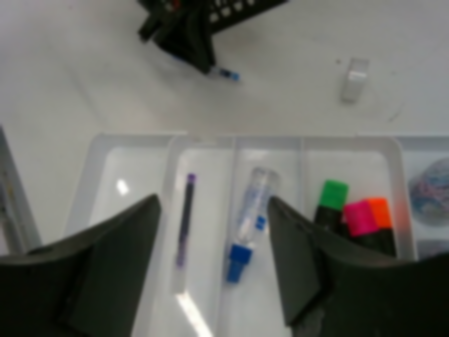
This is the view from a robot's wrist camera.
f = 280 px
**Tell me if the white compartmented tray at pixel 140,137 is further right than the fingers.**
No

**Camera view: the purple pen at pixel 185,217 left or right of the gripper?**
Left

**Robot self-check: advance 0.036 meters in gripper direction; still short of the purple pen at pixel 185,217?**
Yes

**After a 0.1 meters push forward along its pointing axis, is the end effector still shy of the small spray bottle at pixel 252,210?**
No

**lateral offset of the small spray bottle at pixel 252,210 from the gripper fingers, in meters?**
0.036 meters right

